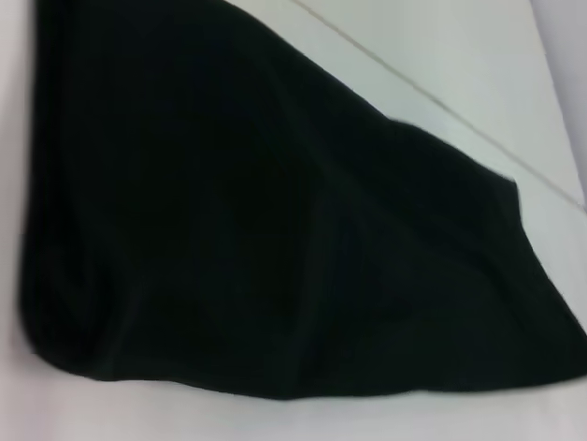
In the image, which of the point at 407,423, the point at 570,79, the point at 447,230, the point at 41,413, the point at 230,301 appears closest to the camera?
the point at 41,413

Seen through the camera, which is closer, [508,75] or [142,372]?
[142,372]

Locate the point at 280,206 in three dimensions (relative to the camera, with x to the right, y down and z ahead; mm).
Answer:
(-7, -8, 303)

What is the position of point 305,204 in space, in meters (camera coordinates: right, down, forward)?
(0.007, -0.009, 0.318)

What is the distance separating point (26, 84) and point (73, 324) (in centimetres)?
9.7

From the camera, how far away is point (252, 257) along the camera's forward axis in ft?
0.907

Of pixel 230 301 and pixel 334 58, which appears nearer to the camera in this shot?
pixel 230 301

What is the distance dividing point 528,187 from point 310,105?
16.99 inches

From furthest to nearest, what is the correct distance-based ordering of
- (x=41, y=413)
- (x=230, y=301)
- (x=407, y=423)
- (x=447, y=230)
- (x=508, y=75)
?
(x=508, y=75) → (x=447, y=230) → (x=407, y=423) → (x=230, y=301) → (x=41, y=413)

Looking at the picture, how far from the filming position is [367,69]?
0.459 meters

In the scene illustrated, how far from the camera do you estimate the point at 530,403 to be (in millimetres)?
513

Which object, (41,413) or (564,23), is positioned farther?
(564,23)

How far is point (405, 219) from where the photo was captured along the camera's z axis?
1.356 feet

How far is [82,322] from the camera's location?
0.669ft

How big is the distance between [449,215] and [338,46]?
0.535ft

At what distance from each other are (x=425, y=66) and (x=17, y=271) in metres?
0.453

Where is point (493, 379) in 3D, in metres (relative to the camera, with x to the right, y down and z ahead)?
(0.160, 0.127, 0.459)

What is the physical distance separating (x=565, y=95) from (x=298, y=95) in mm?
752

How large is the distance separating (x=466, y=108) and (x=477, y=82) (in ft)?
0.223

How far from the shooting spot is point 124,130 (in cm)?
24.0

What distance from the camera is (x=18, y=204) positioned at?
0.208 m

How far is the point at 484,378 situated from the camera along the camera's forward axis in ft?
1.465

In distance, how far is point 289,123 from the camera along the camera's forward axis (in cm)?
32.8
